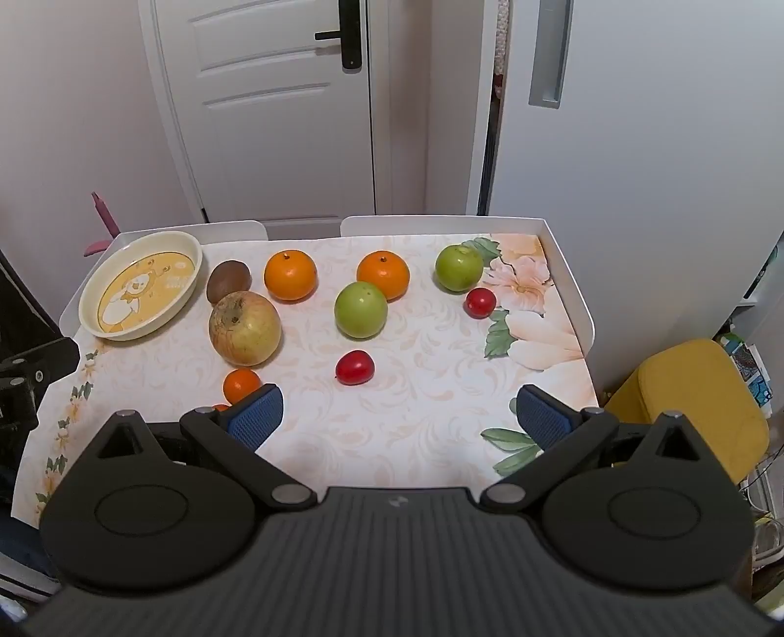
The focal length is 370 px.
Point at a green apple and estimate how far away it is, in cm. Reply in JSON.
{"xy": [360, 306], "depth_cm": 35.1}
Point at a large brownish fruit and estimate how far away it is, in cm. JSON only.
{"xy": [246, 330], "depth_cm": 31.6}
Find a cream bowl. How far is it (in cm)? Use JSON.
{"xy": [178, 242], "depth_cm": 46.6}
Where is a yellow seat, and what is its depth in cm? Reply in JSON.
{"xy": [692, 377], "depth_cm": 67.7}
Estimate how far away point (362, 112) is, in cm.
115.7
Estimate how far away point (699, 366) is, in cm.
69.7
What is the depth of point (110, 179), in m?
0.877
